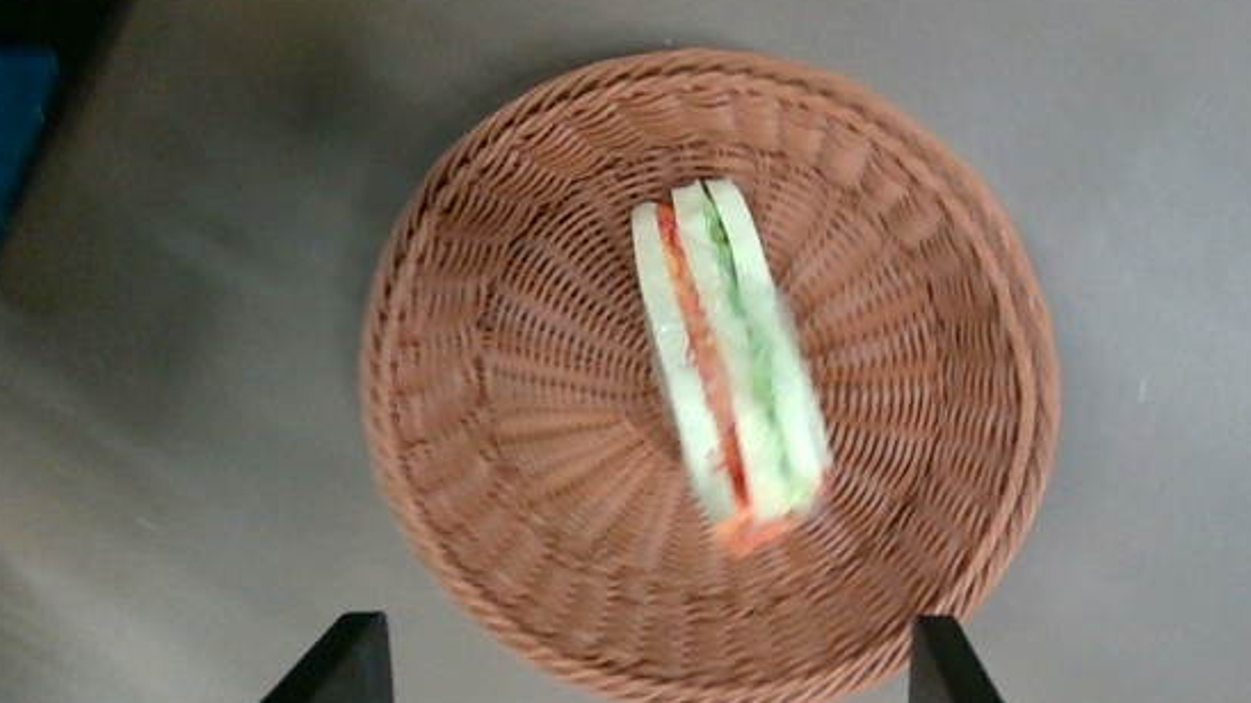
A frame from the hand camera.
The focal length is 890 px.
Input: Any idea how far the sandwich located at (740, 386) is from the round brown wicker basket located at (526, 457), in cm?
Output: My estimate is 15.6 centimetres.
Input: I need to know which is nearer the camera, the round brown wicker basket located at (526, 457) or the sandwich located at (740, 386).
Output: That's the sandwich.
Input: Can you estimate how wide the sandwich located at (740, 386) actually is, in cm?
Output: 5.0 centimetres
